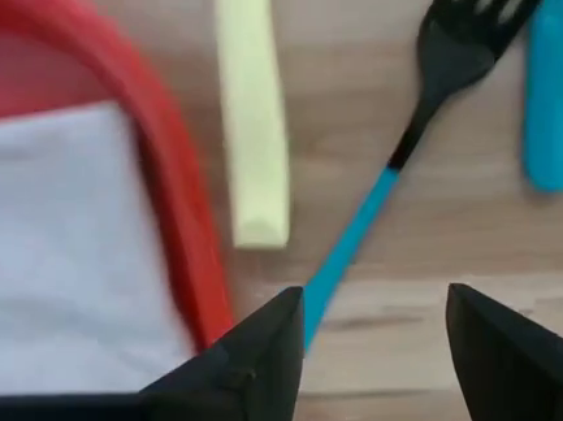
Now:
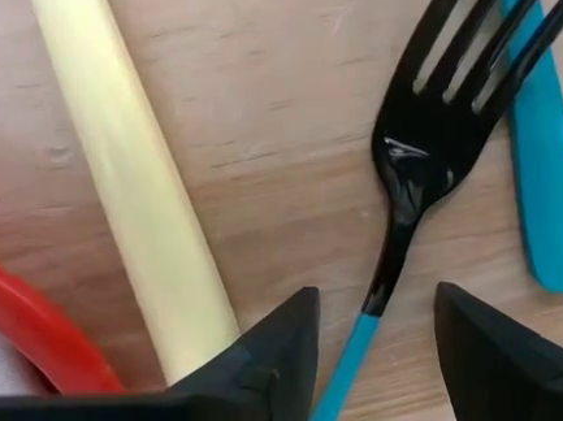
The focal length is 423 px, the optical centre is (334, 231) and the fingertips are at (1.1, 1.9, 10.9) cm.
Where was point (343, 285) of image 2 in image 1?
[372, 148]
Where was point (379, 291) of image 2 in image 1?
[395, 162]
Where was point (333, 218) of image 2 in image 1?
[376, 92]
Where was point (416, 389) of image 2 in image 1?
[416, 258]
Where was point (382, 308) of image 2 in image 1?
[397, 173]
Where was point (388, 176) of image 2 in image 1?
[424, 63]
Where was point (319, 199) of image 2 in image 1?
[369, 73]
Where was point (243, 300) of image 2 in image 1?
[297, 149]
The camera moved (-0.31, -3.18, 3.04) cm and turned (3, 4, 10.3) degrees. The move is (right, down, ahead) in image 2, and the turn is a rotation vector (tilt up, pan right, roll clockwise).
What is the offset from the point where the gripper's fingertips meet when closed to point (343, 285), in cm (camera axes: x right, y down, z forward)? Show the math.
Match in image 1: (372, 148)
Lens distortion: small
Corrected for the turn = (372, 148) rotated by (-3, -4, -10.3) degrees = (329, 168)
Disparity in y = 168 − 285 = -117 px
Pixels from centre = 168 − 231 = -63 px
Depth = (focal length × move down − pixels from centre × move ahead) ÷ disparity = (423 × (-3.18) − (-63) × 3.04) ÷ (-117) = (-1345.14 − (-191.52)) ÷ (-117) = -1153.62 ÷ (-117) = 9.9 cm
Right of the camera = (x − centre x) × depth ÷ focal length = (343 − 334) × 9.9 ÷ 423 = 0.2 cm
Down from the camera = (y − centre y) × depth ÷ focal length = (285 − 231) × 9.9 ÷ 423 = 1.3 cm
Offset = (right, down, depth) − fingertips = (0.2, 1.3, 9.9) − (1.1, 1.9, 10.9) = (-0.9, -0.6, -1.0) cm
Would the fingertips close on that exact spot? yes
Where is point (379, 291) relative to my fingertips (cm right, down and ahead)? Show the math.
Match in image 1: (395, 162)
Lens distortion: small
Corrected for the turn = (395, 162) rotated by (-3, -4, -10.3) degrees = (354, 178)
Disparity in y = 178 − 291 = -113 px
Pixels from centre = 178 − 231 = -53 px
Depth = (focal length × move down − pixels from centre × move ahead) ÷ disparity = (423 × (-3.18) − (-53) × 3.04) ÷ (-113) = (-1345.14 − (-161.12)) ÷ (-113) = -1184.02 ÷ (-113) = 10.5 cm
Right of the camera = (x − centre x) × depth ÷ focal length = (379 − 334) × 10.5 ÷ 423 = 1.1 cm
Down from the camera = (y − centre y) × depth ÷ focal length = (291 − 231) × 10.5 ÷ 423 = 1.5 cm
Offset = (right, down, depth) − fingertips = (1.1, 1.5, 10.5) − (1.1, 1.9, 10.9) = (0.0, -0.4, -0.4) cm
Would the fingertips close on that exact spot? yes
